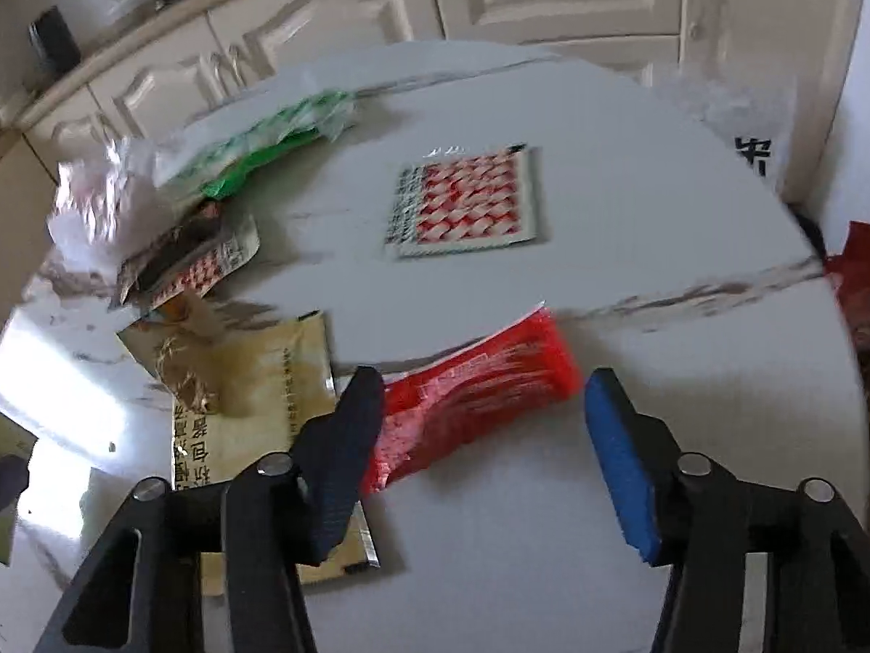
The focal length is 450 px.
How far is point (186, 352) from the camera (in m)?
0.16
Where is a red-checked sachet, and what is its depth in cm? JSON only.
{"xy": [464, 202], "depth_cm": 21.5}
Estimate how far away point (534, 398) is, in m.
0.14
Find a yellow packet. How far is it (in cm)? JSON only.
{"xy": [245, 414], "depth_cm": 15.4}
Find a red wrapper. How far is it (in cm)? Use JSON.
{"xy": [478, 391], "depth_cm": 13.4}
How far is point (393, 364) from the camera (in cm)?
16.5
